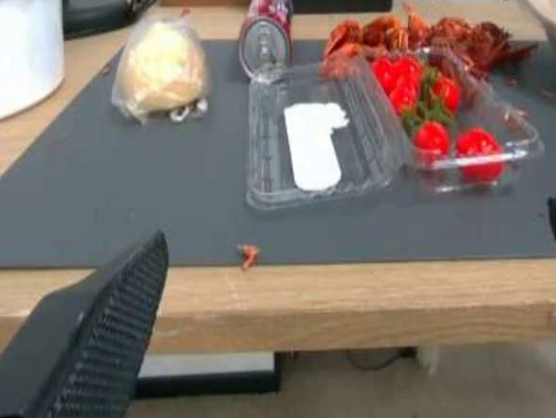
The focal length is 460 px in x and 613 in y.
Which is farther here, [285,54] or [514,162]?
[285,54]

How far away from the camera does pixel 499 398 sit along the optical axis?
1149mm

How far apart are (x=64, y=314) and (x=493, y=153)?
0.291m

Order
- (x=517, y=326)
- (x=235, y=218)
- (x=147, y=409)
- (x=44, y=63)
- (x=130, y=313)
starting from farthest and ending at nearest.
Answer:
(x=147, y=409)
(x=44, y=63)
(x=235, y=218)
(x=517, y=326)
(x=130, y=313)

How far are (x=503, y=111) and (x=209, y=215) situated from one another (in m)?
0.235

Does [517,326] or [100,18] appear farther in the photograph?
[100,18]

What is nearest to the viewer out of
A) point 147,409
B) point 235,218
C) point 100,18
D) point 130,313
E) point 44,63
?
point 130,313

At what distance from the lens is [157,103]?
419mm

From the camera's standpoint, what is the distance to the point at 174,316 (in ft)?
0.816

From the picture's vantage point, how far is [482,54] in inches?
19.69

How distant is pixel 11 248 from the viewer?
0.958 feet

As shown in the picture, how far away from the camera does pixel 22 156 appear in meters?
0.380

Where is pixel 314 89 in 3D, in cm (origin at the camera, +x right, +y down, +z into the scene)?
(3.7, -8.9, 45.7)

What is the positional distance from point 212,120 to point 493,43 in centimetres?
33.1

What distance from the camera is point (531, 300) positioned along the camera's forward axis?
24.1 cm

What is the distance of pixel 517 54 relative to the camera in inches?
20.52

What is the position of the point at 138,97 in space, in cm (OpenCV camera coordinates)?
(-12.2, -7.4, 41.4)

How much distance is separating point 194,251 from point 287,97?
20.0 cm

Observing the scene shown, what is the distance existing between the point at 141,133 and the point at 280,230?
6.77 inches

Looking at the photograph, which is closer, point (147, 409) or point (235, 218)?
point (235, 218)

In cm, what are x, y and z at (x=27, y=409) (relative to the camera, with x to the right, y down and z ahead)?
(-3.7, 2.2, 7.2)

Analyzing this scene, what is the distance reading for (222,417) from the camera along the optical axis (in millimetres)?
1158

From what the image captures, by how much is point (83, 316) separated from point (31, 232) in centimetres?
24.7
